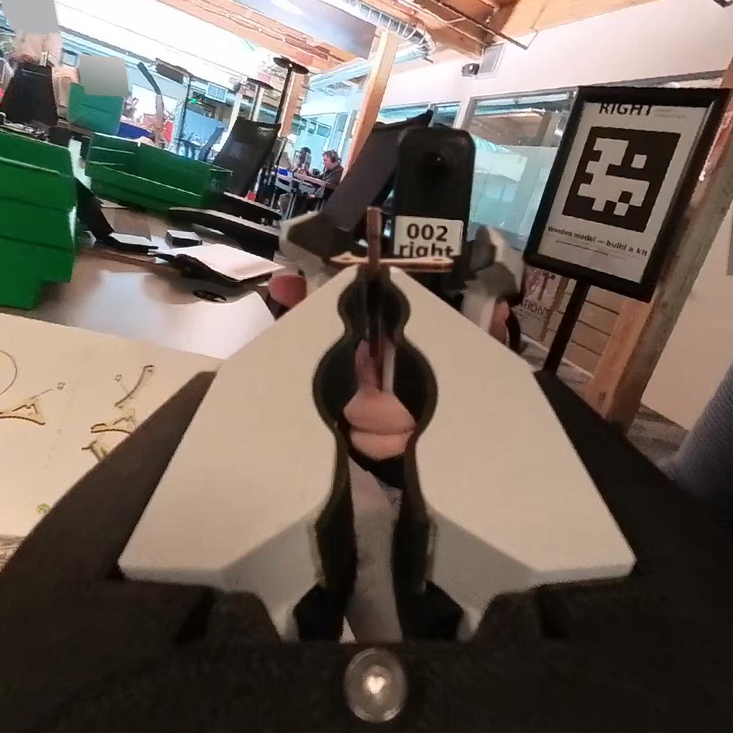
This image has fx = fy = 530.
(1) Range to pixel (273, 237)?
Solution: 933mm
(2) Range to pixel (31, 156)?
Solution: 494mm
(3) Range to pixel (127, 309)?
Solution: 448mm
